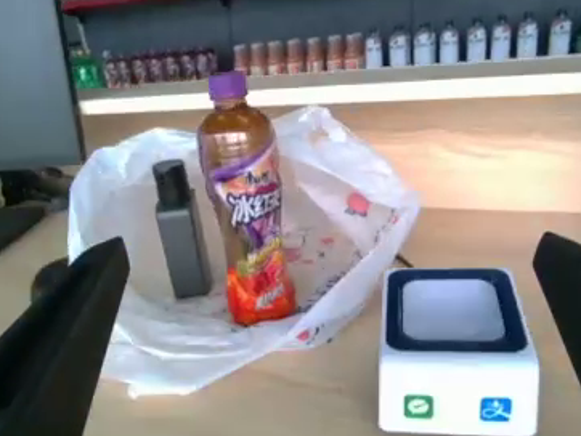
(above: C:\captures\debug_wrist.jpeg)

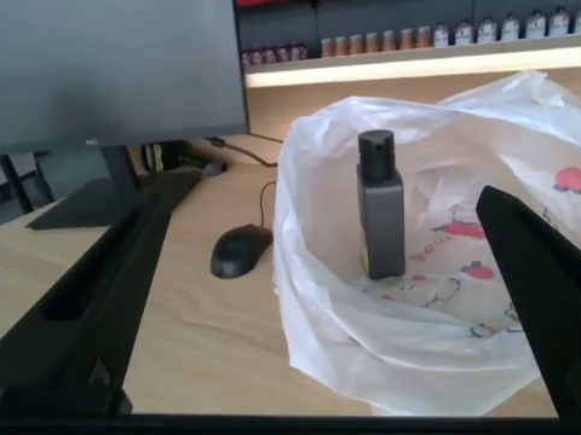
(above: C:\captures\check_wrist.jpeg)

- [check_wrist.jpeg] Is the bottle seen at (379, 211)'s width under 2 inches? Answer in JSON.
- {"value": true}
